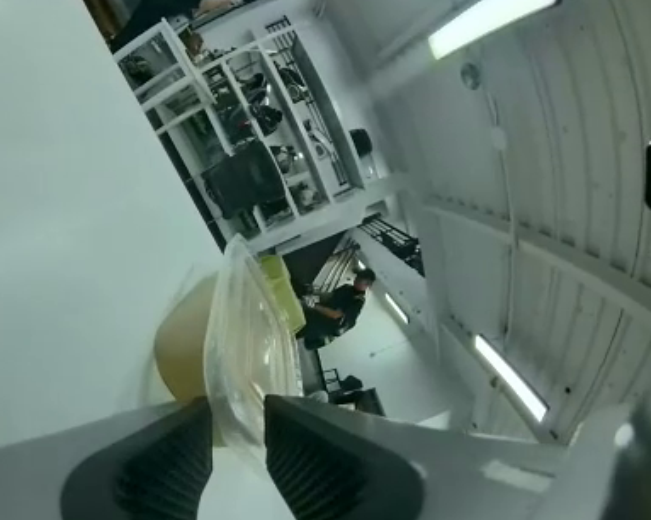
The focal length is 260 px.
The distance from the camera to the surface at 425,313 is 5.29 m.
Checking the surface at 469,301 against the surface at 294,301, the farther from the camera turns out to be the surface at 469,301.
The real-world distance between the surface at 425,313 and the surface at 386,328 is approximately 0.99 m.
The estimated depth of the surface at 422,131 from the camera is 3.26 m.
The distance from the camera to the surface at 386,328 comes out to 5.88 m.
